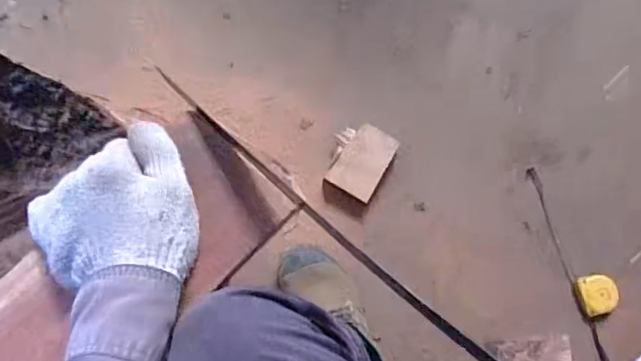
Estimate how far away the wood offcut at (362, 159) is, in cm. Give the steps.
Edge pixels: (380, 129), (344, 193)
Physical span ≈ 11.4 cm
Span in pixels = √((380 − 344)² + (193 − 129)²) = 73 px
Focal length ≈ 510 px
Distance = focal length × physical span ÷ span in pixels = 510 × 11.4 ÷ 73 = 79.6 cm
